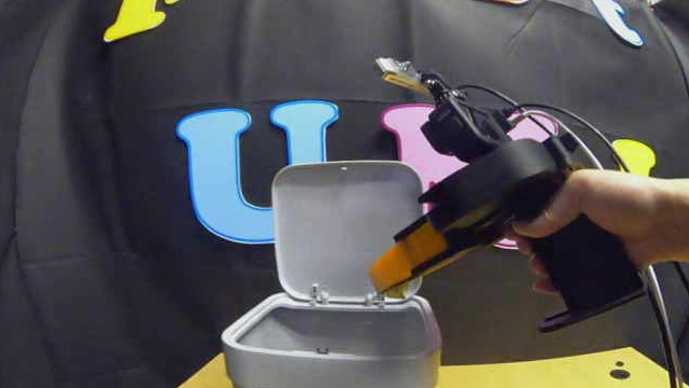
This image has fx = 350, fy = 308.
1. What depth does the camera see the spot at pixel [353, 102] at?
From the lens, the spot at pixel [353, 102] is about 64.7 centimetres away.
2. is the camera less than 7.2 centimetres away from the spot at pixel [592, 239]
no
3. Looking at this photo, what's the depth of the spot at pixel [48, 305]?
The spot at pixel [48, 305] has a depth from the camera of 55.0 centimetres.
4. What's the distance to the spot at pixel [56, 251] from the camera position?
The camera sees the spot at pixel [56, 251] at a depth of 58.4 centimetres.
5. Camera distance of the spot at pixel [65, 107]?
Looking through the camera, the spot at pixel [65, 107] is about 60.5 centimetres away.
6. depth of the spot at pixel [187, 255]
The range from the camera to the spot at pixel [187, 255] is 70.7 centimetres.
